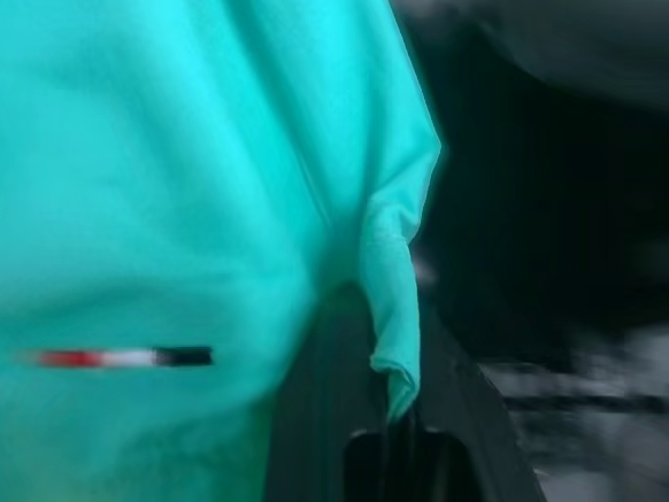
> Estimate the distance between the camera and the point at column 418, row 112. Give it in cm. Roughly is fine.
10 cm.
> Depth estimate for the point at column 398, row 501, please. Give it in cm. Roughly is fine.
6 cm.
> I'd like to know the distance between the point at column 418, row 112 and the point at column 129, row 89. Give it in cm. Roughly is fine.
6 cm.
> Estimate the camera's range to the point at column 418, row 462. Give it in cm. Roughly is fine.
6 cm.
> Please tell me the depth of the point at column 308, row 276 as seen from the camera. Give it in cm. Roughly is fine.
9 cm.
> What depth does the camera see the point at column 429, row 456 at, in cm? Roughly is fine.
6 cm.
